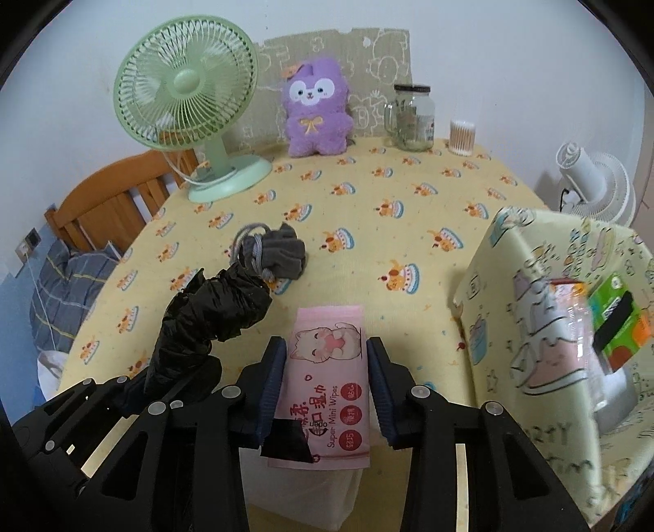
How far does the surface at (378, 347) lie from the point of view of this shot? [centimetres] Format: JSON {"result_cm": 10.9}
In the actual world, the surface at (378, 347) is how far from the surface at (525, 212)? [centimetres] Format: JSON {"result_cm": 11.3}
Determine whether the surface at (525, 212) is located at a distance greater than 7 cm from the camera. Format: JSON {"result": true}
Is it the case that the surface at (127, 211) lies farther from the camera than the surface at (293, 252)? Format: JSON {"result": true}
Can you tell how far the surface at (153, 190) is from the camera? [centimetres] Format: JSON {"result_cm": 58.6}
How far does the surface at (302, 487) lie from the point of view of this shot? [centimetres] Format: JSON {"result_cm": 11.2}
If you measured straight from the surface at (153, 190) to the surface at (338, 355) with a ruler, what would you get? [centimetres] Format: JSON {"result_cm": 76.3}
